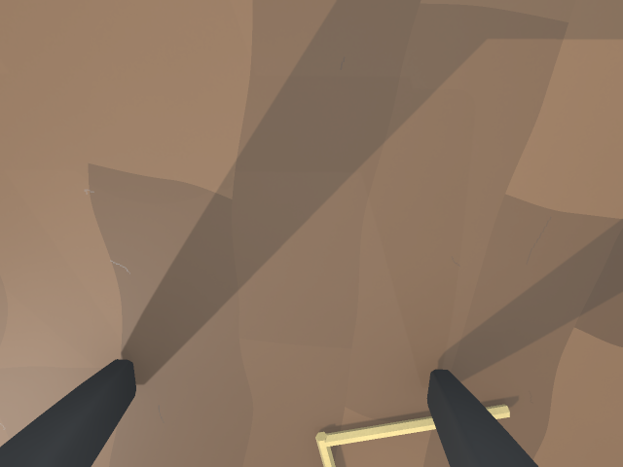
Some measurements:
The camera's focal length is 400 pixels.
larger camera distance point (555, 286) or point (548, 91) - Point (555, 286)
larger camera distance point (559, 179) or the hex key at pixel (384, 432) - The hex key at pixel (384, 432)
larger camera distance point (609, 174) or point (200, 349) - Point (200, 349)
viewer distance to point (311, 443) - 15.3 cm
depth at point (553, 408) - 14.7 cm
